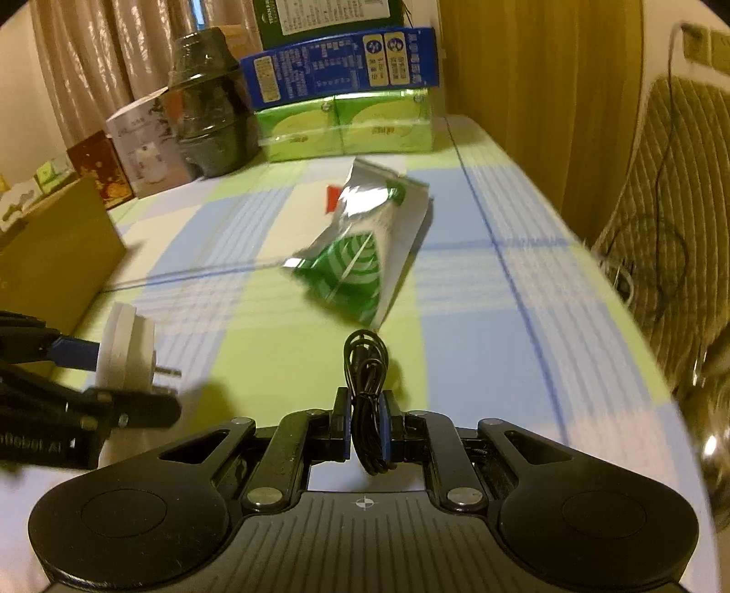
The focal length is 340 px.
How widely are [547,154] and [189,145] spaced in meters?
0.731

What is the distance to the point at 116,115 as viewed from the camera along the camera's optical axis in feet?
1.348

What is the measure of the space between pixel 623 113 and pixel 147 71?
1812 millimetres

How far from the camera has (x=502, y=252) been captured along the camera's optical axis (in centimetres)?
27.6

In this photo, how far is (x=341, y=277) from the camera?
23.3cm

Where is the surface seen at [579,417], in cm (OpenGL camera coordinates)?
(12.5, -5.8, -16.4)

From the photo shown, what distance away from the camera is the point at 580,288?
23.3cm

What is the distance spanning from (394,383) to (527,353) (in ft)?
0.290

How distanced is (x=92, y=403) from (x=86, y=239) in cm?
34.1

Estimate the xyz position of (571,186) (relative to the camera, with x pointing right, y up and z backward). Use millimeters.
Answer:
(512, 319, -686)

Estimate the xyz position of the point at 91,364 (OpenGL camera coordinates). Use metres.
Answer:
(-0.167, -0.030, -0.160)

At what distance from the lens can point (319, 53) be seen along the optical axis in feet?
1.186

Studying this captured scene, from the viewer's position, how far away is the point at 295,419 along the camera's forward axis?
9.0 cm

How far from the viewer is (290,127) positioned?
1.476 ft

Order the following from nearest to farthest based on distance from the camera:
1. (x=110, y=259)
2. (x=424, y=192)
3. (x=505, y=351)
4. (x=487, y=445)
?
1. (x=487, y=445)
2. (x=505, y=351)
3. (x=424, y=192)
4. (x=110, y=259)

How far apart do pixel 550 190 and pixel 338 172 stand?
0.565 meters

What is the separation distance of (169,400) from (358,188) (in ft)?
0.760

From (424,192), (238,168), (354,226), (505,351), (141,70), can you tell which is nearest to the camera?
(505,351)

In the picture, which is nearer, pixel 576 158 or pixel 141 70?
pixel 576 158

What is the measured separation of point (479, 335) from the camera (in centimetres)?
21.8

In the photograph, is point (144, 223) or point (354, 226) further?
point (144, 223)

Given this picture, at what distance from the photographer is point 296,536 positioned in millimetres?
47

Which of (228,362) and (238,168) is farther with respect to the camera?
(238,168)
